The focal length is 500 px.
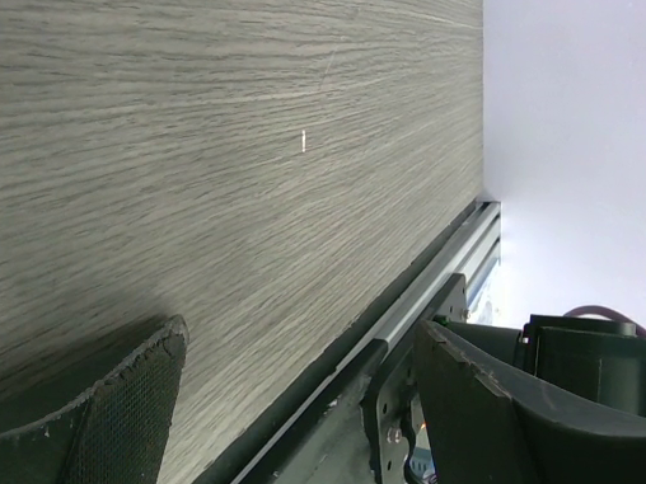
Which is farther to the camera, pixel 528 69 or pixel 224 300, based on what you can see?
pixel 528 69

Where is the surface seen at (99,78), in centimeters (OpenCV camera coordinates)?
(-5.5, -4.0, 12.2)

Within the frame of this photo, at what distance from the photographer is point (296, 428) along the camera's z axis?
0.729 feet

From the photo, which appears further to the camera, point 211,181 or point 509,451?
point 211,181

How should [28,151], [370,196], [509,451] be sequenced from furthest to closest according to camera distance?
[370,196] → [28,151] → [509,451]

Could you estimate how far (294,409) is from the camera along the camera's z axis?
0.740 ft

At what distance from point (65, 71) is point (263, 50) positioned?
0.082 meters

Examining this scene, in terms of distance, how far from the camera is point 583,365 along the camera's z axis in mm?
271

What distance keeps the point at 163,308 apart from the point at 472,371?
0.088 metres

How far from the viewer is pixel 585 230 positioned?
571 mm

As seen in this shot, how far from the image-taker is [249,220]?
0.178 meters

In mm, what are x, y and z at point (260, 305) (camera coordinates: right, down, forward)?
(-24, 24, 185)

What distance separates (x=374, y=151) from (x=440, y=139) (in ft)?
0.418

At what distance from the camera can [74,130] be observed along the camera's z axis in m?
0.117

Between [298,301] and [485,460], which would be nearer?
[485,460]

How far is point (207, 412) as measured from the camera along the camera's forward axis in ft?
0.532

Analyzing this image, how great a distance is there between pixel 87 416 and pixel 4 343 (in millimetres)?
37

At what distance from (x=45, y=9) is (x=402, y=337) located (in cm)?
26.1

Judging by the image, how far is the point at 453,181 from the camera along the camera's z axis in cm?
42.2

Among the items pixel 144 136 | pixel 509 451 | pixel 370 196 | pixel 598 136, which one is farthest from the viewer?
pixel 598 136

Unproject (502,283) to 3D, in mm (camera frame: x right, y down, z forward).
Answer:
(226, 53, 631)

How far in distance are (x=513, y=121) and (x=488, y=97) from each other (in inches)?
1.51

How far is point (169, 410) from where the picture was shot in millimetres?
136
